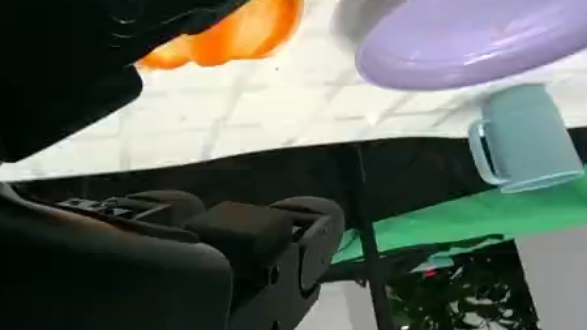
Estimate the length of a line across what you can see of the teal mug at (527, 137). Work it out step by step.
True span: about 9.0 cm
Edges: (474, 157), (563, 125)
Span in the image = sqrt((563 - 474)^2 + (157 - 125)^2) = 95 px
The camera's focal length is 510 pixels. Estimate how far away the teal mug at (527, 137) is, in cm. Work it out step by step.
Distance from the camera = focal length * true span / span in the image = 510 * 9.0 / 95 = 48.3 cm
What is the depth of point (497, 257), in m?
4.177
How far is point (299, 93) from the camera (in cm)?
44.7
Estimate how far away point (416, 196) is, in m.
0.904
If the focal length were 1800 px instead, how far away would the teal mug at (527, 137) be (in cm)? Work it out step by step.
Distance from the camera = focal length * true span / span in the image = 1800 * 9.0 / 95 = 170.5 cm
